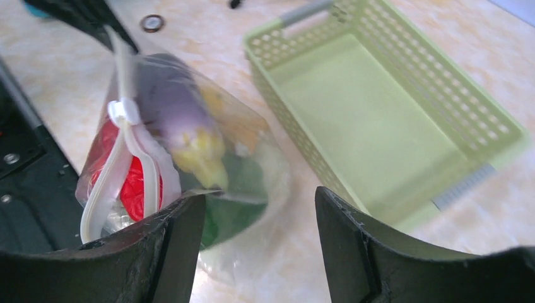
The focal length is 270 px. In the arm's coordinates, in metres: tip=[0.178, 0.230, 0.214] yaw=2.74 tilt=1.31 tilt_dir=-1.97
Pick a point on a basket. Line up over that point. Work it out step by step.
Basket: pixel (400, 130)
Spot straight below the gripper: (262, 240)
Offset right in the image ≈ 0.195 m
Offset up in the image ≈ 0.148 m
Image right, in the arm's axes = (cos(yaw), sin(yaw)) = (cos(2.74), sin(2.74)) = (-0.920, 0.391)
Image up, in the arm's axes = (-sin(yaw), cos(yaw)) = (-0.391, -0.920)
Move = offset right × image right + offset up × image up = 0.195 × (-0.920, 0.391) + 0.148 × (-0.391, -0.920) = (-0.237, -0.060) m
Target = tip + move = (0.178, 0.230) + (-0.237, -0.060) = (-0.059, 0.170) m
Length of the move = √((-0.237)² + (-0.060)²) = 0.244 m
Lined up already (within 0.02 m)? 0.244 ≥ 0.02, so no
